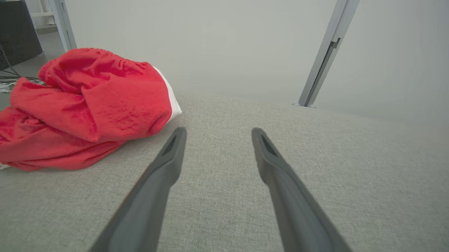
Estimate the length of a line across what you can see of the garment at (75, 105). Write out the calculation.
Physical size ≈ 13.0 cm
Opposite edges: (53, 60), (101, 159)
Apparent size = √((101 − 53)² + (159 − 60)²) = 110 px
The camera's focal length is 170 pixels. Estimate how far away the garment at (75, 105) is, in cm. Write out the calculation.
Depth = focal length × physical size / apparent size = 170 × 13.0 / 110 = 20.1 cm
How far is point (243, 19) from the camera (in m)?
0.576
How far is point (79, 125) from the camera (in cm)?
18.2
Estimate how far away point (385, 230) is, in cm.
17.1
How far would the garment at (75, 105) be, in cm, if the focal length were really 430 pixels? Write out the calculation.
Depth = focal length × physical size / apparent size = 430 × 13.0 / 110 = 50.8 cm
